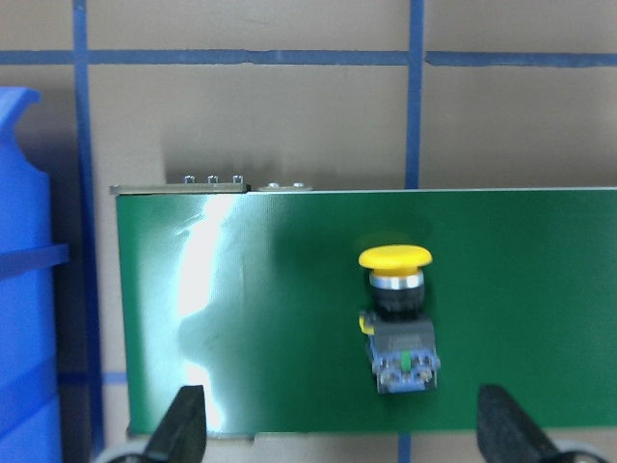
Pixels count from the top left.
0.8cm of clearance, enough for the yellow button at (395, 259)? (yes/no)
no
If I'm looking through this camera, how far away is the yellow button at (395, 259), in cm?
25.8cm
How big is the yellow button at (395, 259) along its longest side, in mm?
42mm
